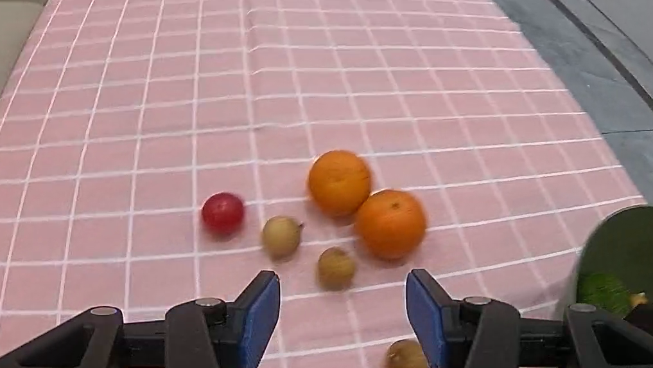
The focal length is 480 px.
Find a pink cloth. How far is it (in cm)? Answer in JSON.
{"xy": [219, 40], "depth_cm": 47.1}
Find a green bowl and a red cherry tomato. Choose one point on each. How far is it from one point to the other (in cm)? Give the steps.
Green bowl: pixel (641, 244), depth: about 28.3 cm
Red cherry tomato: pixel (223, 209), depth: about 30.5 cm
Offset in the image plane: about 28.4 cm
Depth offset = 30.5 - 28.3 = 2.2 cm
Total distance = sqrt(offset in the image plane^2 + depth offset^2) = sqrt(28.4^2 + 2.2^2) = 28.5 cm
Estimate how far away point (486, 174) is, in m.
0.39
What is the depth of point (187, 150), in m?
0.36
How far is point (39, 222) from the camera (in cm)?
29.9
